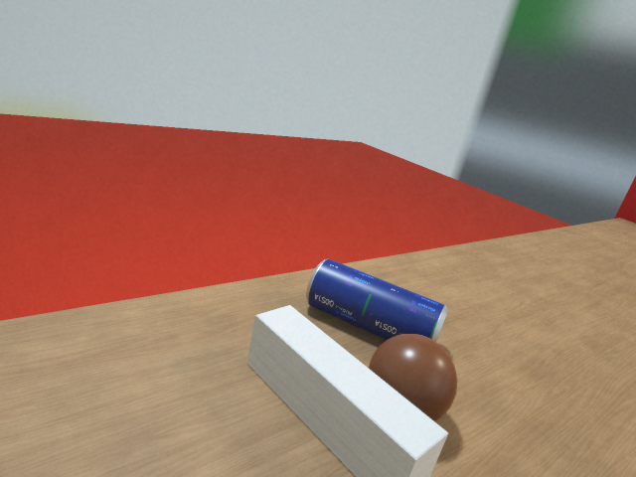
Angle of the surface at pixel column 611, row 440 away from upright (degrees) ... 90
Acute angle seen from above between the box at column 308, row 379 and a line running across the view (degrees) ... 47
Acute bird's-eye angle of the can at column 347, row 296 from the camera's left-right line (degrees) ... 26
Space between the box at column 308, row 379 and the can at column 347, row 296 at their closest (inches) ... 3
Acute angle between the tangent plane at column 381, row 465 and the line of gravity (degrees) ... 0
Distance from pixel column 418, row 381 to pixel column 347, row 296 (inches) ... 5
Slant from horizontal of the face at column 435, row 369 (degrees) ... 37
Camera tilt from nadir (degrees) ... 68
